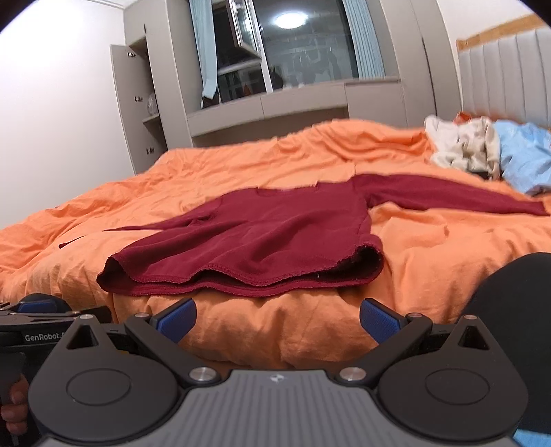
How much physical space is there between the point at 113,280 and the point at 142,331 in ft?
0.949

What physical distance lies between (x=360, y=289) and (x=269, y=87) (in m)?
2.758

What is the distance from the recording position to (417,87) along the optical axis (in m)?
1.561

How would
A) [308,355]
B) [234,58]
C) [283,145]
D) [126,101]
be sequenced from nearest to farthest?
[308,355], [283,145], [126,101], [234,58]

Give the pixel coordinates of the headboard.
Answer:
(506,72)

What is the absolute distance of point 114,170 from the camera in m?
1.860

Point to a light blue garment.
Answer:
[523,151]

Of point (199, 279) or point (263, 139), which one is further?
point (263, 139)

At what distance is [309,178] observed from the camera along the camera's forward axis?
2.645 ft

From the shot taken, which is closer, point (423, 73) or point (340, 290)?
point (340, 290)

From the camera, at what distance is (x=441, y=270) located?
19.3 cm

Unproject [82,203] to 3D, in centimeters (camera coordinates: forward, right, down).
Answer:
(85.1, -84.3, -15.4)

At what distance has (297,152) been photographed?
1.097 m

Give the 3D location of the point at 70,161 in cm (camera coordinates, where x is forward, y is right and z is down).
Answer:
(139.7, -158.4, -59.6)

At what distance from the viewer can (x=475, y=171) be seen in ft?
1.772

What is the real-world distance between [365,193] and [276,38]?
2778mm

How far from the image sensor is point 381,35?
1601 mm

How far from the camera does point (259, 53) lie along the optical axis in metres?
2.196

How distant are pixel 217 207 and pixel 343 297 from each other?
20.93 inches
